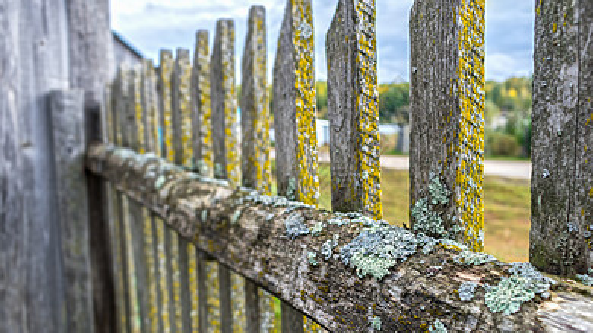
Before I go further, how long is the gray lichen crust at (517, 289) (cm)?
5.0 cm.
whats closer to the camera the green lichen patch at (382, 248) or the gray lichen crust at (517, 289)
The gray lichen crust.
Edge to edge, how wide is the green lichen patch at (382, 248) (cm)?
5.2 cm.
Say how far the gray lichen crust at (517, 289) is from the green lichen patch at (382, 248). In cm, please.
14.1 cm.
